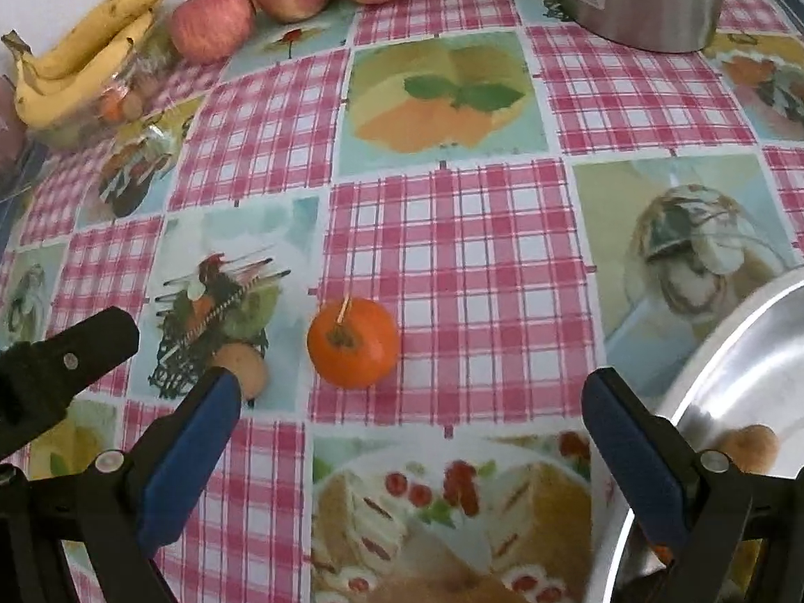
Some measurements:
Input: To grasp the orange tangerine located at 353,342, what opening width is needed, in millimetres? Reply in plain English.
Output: Approximately 36 mm.
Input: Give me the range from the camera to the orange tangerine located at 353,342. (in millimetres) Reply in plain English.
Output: That's 153 mm.
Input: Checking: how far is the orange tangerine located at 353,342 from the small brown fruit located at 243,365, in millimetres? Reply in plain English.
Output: They're about 56 mm apart.
